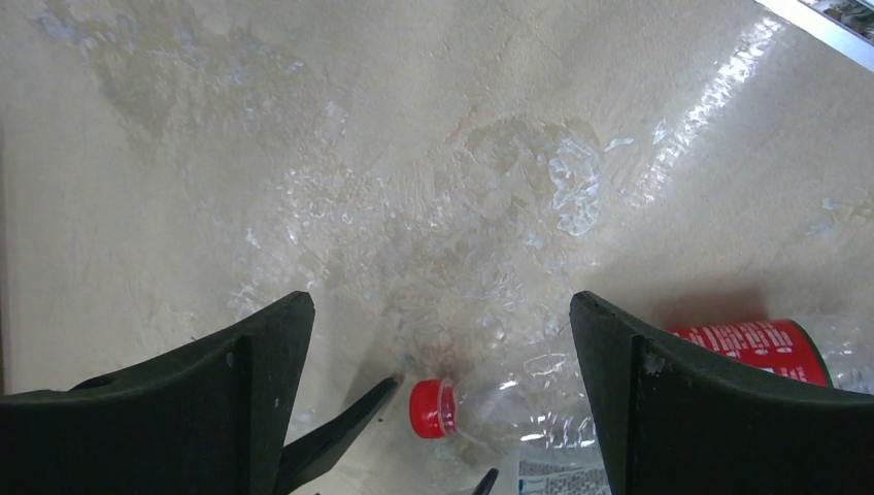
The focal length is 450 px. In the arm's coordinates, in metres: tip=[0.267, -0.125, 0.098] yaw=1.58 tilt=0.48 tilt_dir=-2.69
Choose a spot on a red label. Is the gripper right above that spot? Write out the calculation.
Red label: pixel (769, 344)
Where the gripper would land: (480, 209)
Offset right in the picture ≈ 0.130 m
Offset up in the picture ≈ -0.036 m
Picture right, in the arm's axes = (cos(yaw), sin(yaw)) = (cos(1.58), sin(1.58)) = (-0.009, 1.000)
Picture up, in the arm's axes = (-sin(yaw), cos(yaw)) = (-1.000, -0.009)
Move = offset right × picture right + offset up × picture up = 0.130 × (-0.009, 1.000) + (-0.036) × (-1.000, -0.009) = (0.035, 0.130) m
Target = tip + move = (0.267, -0.125) + (0.035, 0.130) = (0.302, 0.005) m
Length of the move = √(0.035² + 0.130²) = 0.135 m
Lined up (within 0.02 m)? 0.135 ≥ 0.02, so no
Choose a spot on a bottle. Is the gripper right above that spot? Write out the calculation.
Bottle: pixel (514, 406)
Where the gripper would land: (480, 209)
Offset right in the picture ≈ 0.026 m
Offset up in the picture ≈ -0.135 m
Picture right, in the arm's axes = (cos(yaw), sin(yaw)) = (cos(1.58), sin(1.58)) = (-0.009, 1.000)
Picture up, in the arm's axes = (-sin(yaw), cos(yaw)) = (-1.000, -0.009)
Move = offset right × picture right + offset up × picture up = 0.026 × (-0.009, 1.000) + (-0.135) × (-1.000, -0.009) = (0.135, 0.027) m
Target = tip + move = (0.267, -0.125) + (0.135, 0.027) = (0.402, -0.098) m
Length of the move = √(0.135² + 0.027²) = 0.138 m
Lined up (within 0.02 m)? 0.138 ≥ 0.02, so no
